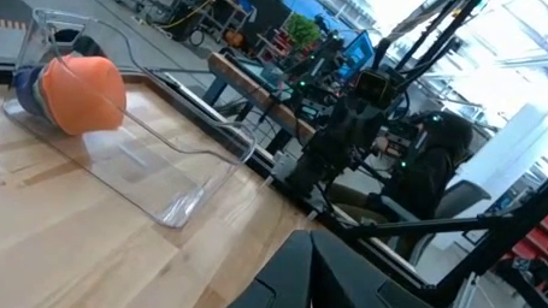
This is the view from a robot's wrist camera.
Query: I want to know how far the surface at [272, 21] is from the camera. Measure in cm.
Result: Approximately 521.6 cm.
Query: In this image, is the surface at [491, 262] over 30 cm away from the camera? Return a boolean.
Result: true
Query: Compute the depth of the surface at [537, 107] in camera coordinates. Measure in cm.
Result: About 448.3 cm.
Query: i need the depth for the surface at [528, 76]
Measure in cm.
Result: Estimated at 456.0 cm.
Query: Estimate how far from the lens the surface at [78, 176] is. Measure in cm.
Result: 39.5 cm or so.
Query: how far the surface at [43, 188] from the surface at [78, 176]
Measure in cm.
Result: Looks like 4.9 cm.
